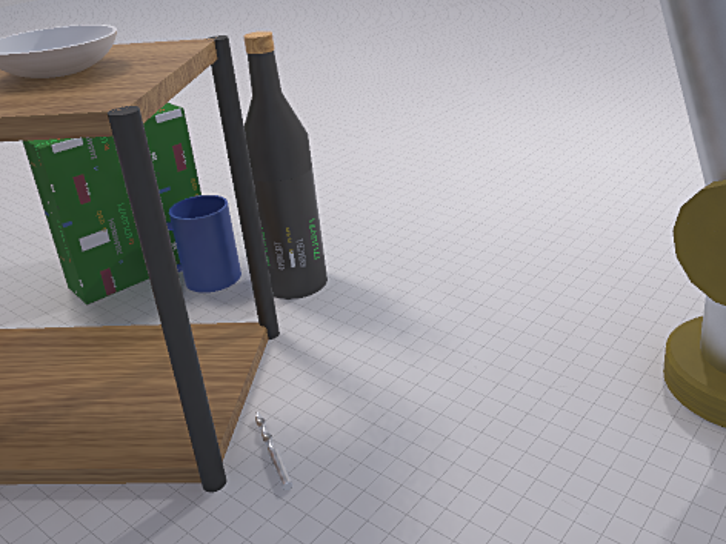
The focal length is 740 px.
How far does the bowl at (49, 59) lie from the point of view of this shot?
The depth is 21.4 inches.
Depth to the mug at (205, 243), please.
Estimated at 34.5 inches.
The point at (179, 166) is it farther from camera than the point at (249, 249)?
Yep.
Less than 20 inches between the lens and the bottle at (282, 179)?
Nope.
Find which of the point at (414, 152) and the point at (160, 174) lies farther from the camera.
The more distant is the point at (414, 152).
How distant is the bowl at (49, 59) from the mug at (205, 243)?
Around 14.1 inches.
